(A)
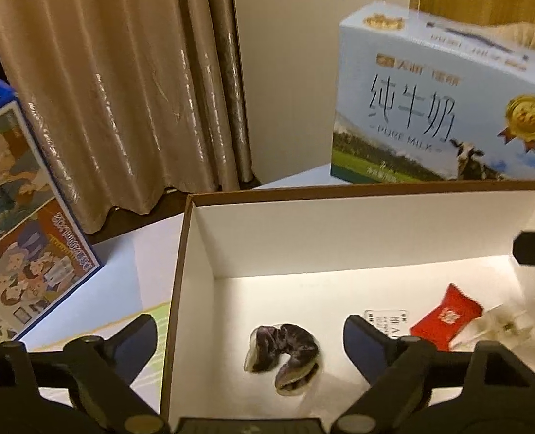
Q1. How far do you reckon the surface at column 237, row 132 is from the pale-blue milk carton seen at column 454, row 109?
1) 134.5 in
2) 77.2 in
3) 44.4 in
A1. 3)

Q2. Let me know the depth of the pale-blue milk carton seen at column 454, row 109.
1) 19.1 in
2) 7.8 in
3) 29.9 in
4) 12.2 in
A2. 4)

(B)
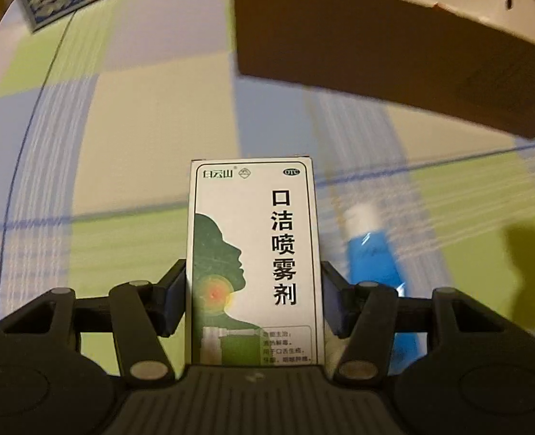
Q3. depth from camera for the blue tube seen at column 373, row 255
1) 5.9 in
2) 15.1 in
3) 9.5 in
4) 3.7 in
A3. 3)

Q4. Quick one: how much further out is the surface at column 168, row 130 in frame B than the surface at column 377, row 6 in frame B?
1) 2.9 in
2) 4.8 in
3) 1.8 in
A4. 1)

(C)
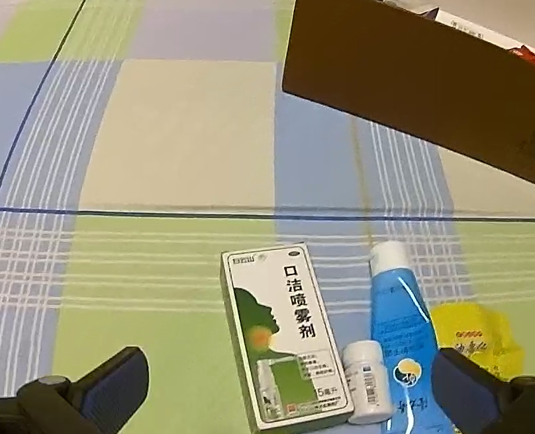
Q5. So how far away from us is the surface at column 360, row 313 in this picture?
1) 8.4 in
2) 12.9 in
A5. 2)

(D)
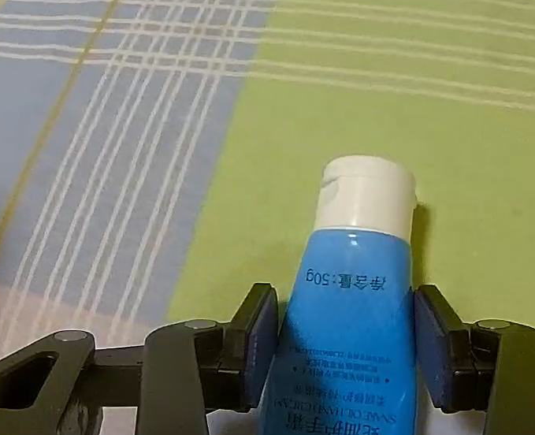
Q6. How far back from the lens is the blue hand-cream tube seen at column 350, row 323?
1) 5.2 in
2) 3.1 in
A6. 1)

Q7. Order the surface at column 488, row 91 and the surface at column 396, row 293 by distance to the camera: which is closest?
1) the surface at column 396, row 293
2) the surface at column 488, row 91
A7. 1)

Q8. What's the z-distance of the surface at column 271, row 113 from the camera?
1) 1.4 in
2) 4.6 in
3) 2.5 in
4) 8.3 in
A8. 4)

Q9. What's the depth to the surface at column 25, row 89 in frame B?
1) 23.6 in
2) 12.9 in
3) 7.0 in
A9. 2)

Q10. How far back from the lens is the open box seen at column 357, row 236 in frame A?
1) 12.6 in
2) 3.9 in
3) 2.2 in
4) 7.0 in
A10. 1)

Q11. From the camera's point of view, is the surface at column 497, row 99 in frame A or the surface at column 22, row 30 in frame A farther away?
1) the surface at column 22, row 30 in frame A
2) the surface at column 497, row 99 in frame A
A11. 1)

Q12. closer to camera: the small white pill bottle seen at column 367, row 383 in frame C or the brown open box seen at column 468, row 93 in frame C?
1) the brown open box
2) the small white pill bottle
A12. 2)

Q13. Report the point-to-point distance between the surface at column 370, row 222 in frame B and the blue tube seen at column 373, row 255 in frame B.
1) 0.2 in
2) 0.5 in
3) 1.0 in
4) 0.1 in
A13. 3)

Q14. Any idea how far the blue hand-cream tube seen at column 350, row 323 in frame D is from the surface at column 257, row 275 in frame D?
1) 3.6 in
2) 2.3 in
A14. 2)

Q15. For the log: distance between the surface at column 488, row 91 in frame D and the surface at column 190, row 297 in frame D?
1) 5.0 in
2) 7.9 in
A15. 1)

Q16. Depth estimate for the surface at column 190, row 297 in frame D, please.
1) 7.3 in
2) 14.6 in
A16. 1)

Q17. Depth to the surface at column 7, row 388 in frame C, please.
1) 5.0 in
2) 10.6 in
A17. 2)

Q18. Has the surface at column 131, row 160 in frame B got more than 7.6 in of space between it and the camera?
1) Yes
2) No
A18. 1)

